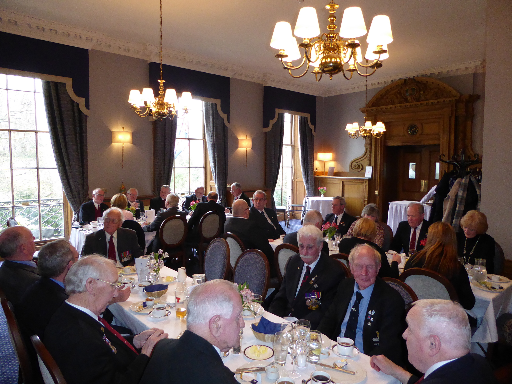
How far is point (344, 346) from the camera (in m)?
1.857
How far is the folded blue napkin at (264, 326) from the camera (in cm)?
200.0
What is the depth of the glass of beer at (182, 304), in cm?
241.3
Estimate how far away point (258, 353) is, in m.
1.846
